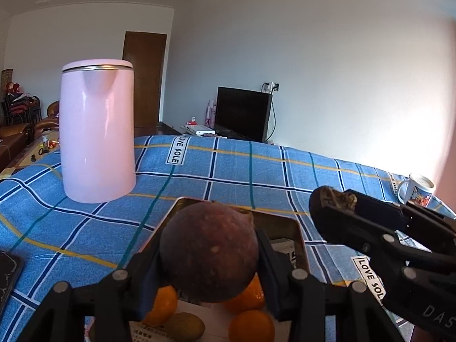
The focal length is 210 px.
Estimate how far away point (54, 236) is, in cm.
20.4
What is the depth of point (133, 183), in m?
0.349
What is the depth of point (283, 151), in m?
0.465
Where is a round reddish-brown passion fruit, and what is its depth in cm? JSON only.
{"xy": [209, 252], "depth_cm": 7.8}
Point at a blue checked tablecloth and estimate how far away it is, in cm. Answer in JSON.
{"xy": [233, 170], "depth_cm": 41.9}
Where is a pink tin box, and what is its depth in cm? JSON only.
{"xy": [298, 248], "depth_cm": 20.4}
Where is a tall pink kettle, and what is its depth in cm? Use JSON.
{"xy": [97, 131], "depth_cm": 25.8}
